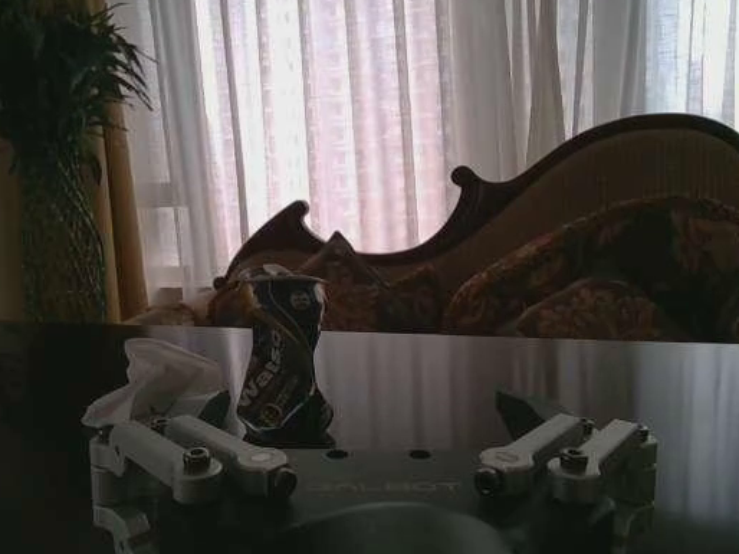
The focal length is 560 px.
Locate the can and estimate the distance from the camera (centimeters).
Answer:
(282, 353), 31.4 centimeters

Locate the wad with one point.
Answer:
(158, 373)

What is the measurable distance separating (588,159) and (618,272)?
38.5 centimetres

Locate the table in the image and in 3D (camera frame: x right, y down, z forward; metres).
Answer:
[631,383], at (0.179, 0.073, 0.394)

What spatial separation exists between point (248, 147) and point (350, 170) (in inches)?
19.49

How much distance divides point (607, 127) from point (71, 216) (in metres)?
1.818

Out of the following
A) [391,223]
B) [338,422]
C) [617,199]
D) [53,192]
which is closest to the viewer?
[338,422]

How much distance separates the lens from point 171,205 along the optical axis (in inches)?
107.13

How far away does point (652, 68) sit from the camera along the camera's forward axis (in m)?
2.056

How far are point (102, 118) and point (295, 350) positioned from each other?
2079 mm

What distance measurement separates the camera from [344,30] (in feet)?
7.550

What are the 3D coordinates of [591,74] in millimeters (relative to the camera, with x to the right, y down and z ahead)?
(820, -751, 2104)

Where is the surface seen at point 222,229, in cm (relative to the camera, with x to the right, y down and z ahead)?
(-69.7, -22.5, 262.1)

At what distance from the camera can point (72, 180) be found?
1.998 metres

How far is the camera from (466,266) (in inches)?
64.42

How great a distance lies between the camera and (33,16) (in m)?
1.742

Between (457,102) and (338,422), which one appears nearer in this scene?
(338,422)

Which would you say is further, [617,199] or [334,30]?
[334,30]

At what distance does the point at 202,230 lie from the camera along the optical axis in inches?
104.73

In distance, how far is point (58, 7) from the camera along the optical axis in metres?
2.416
